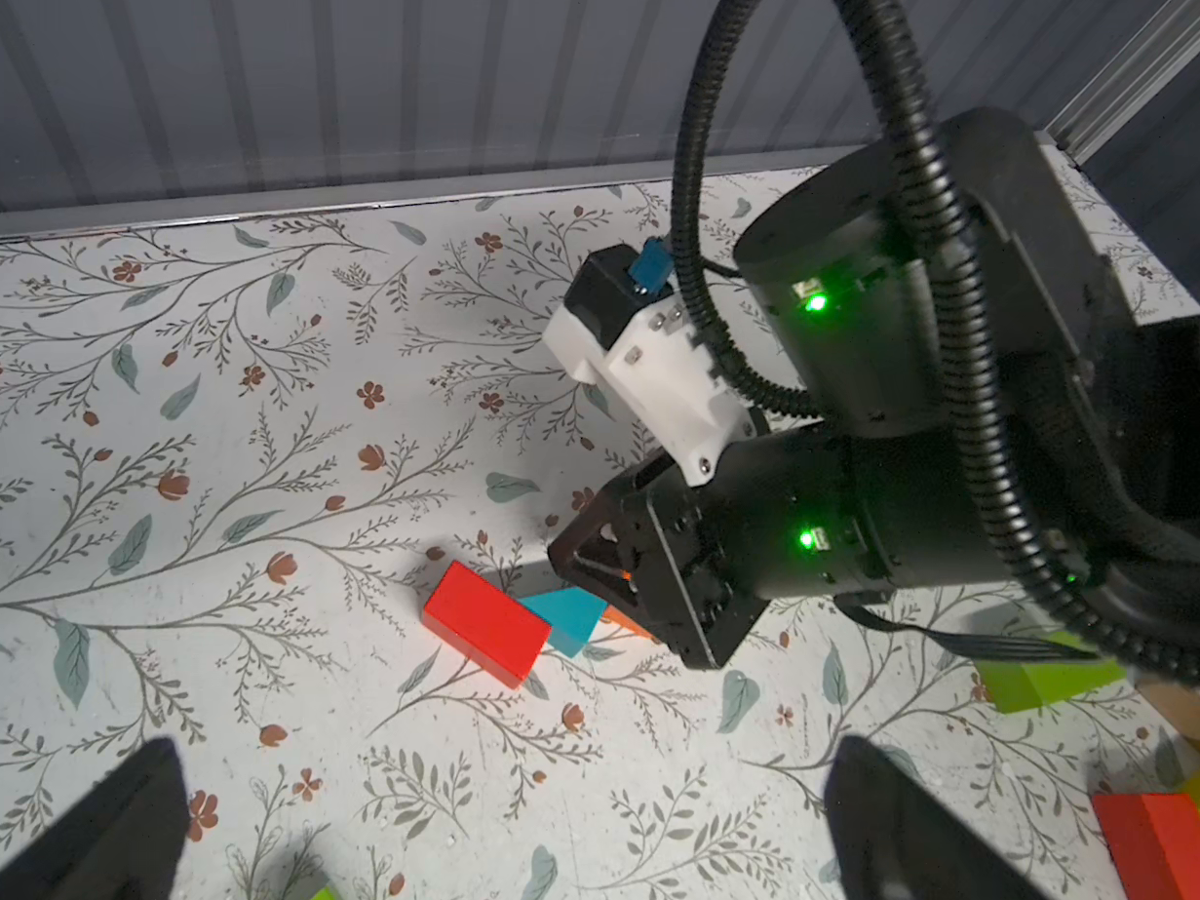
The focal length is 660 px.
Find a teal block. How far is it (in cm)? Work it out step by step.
Location: (571, 610)
Edges: (529, 597), (592, 633)
Span in the image = √((592 − 529)² + (633 − 597)²) = 73 px
Physical span ≈ 3.5 cm
Distance = focal length × physical span / span in the image = 660 × 3.5 / 73 = 31.6 cm
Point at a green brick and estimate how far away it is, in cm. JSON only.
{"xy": [1025, 684], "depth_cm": 35.0}
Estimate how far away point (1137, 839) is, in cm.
32.7
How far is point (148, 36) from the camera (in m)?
0.385
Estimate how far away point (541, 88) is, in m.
0.491
